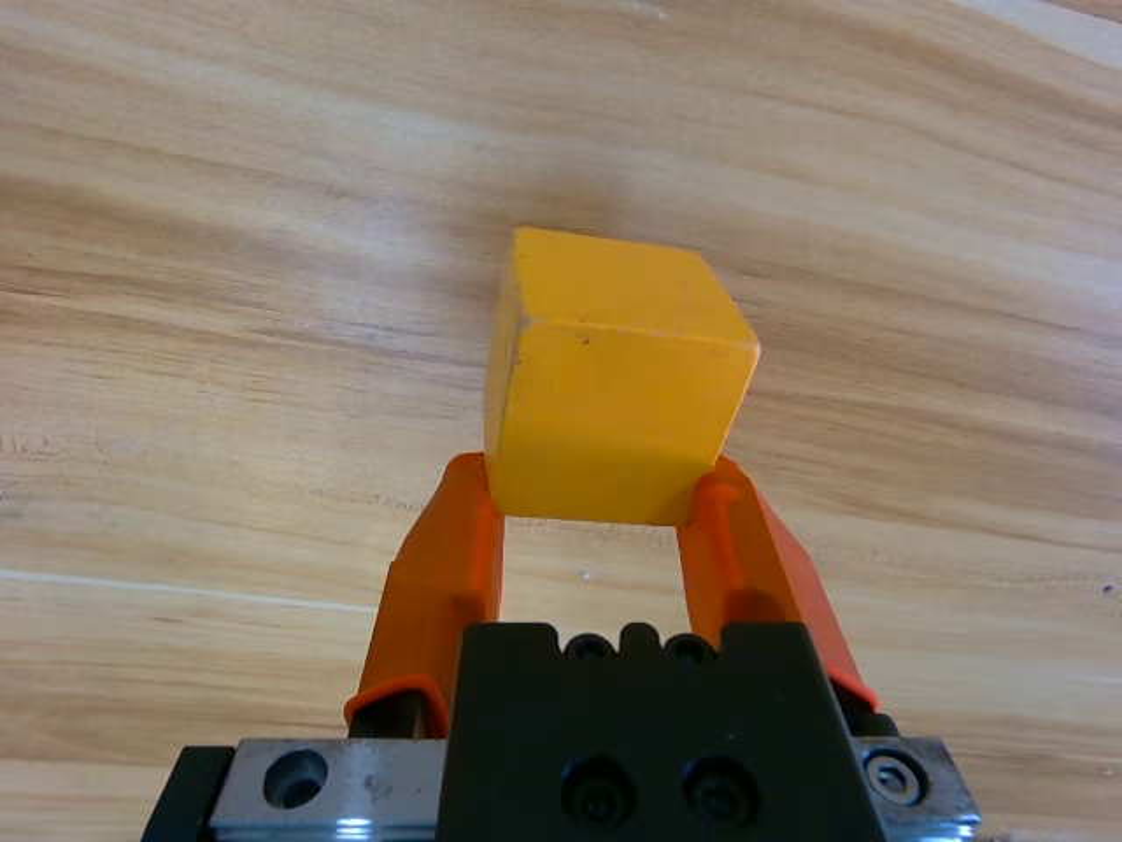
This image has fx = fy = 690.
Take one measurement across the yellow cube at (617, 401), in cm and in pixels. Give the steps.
True size ≈ 5.3 cm
Edge pixels: (602, 520), (638, 245)
Size in the image = √((638 − 602)² + (520 − 245)²) = 277 px
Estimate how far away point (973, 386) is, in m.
0.22
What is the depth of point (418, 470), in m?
0.22
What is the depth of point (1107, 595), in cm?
27.5
